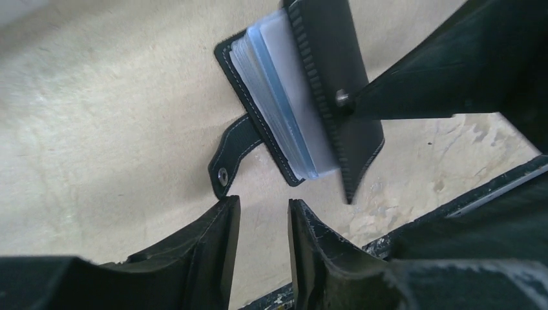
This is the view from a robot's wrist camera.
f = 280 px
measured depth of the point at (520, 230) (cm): 6.7
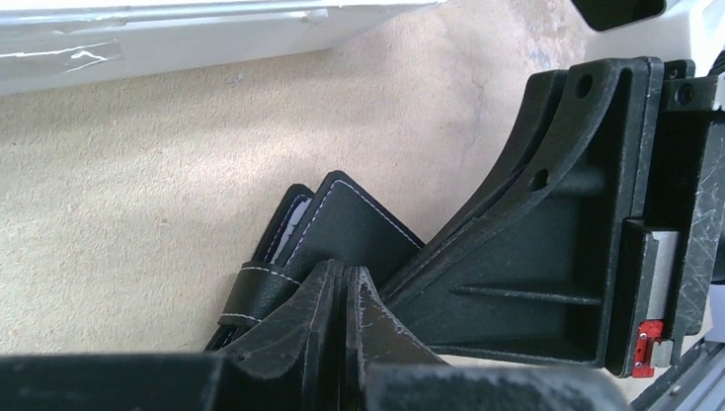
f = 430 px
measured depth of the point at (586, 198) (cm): 13.8
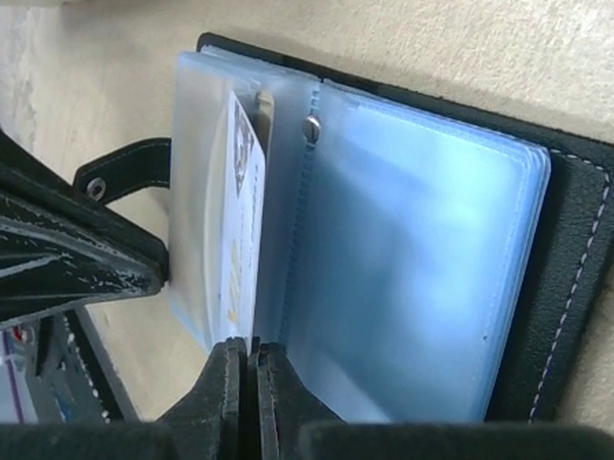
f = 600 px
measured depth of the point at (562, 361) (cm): 11.2
